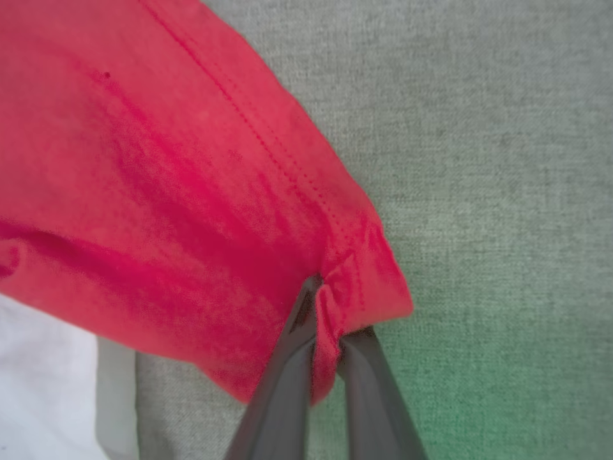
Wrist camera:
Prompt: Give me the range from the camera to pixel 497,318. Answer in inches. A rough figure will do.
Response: Roughly 3 in

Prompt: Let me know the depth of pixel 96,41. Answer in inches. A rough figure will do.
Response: Roughly 4 in

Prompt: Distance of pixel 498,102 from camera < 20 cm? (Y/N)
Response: Y

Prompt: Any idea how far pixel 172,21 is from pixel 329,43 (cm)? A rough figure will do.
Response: Roughly 5 cm

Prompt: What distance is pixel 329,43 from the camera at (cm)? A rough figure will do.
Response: Roughly 10 cm

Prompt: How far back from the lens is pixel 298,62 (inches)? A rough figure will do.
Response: Roughly 4 in

